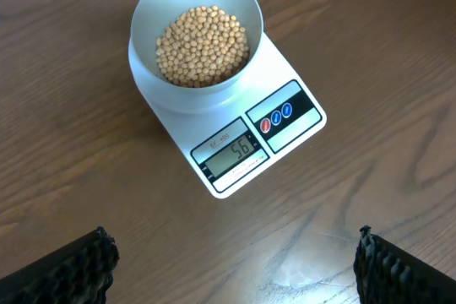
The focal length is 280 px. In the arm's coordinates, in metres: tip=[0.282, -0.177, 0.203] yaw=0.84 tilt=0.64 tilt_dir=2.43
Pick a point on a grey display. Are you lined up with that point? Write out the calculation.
Grey display: pixel (234, 150)
Spot straight below the gripper: (239, 217)
Offset right in the picture ≈ -0.005 m
Offset up in the picture ≈ 0.070 m
Picture right, in the arm's axes = (cos(yaw), sin(yaw)) = (cos(0.84), sin(0.84)) = (0.667, 0.745)
Picture up, in the arm's axes = (-sin(yaw), cos(yaw)) = (-0.745, 0.667)
Move = offset right × picture right + offset up × picture up = -0.005 × (0.667, 0.745) + 0.070 × (-0.745, 0.667) = (-0.055, 0.043) m
Target = tip + move = (0.282, -0.177) + (-0.055, 0.043) = (0.227, -0.134) m
Length of the move = √((-0.055)² + 0.043²) = 0.070 m
Lined up (within 0.02 m)? 0.070 ≥ 0.02, so no
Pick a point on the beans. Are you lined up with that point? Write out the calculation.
Beans: pixel (203, 46)
Spot straight below the gripper: (239, 217)
Offset right in the picture ≈ -0.037 m
Offset up in the picture ≈ 0.172 m
Picture right, in the arm's axes = (cos(yaw), sin(yaw)) = (cos(0.84), sin(0.84)) = (0.667, 0.745)
Picture up, in the arm's axes = (-sin(yaw), cos(yaw)) = (-0.745, 0.667)
Move = offset right × picture right + offset up × picture up = -0.037 × (0.667, 0.745) + 0.172 × (-0.745, 0.667) = (-0.153, 0.087) m
Target = tip + move = (0.282, -0.177) + (-0.153, 0.087) = (0.129, -0.090) m
Length of the move = √((-0.153)² + 0.087²) = 0.176 m
Lined up (within 0.02 m)? 0.176 ≥ 0.02, so no
